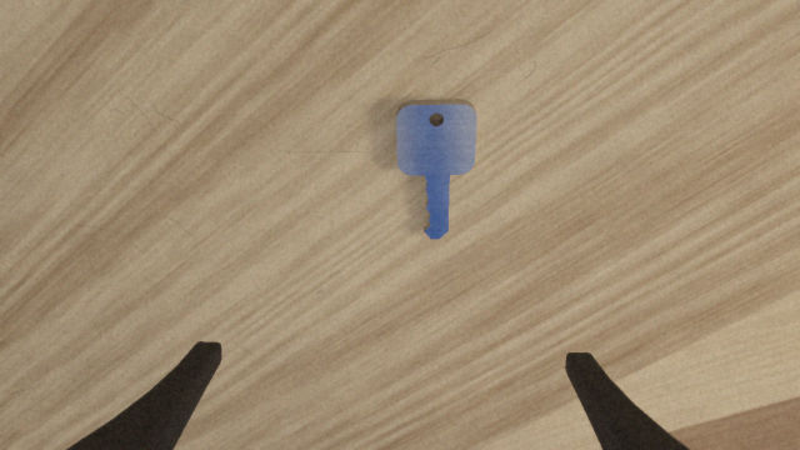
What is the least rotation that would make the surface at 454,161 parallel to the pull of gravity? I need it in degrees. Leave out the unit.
90

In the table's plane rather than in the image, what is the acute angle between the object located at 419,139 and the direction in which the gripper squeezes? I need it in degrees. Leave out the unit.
87

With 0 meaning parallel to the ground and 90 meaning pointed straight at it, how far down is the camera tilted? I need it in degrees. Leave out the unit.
55

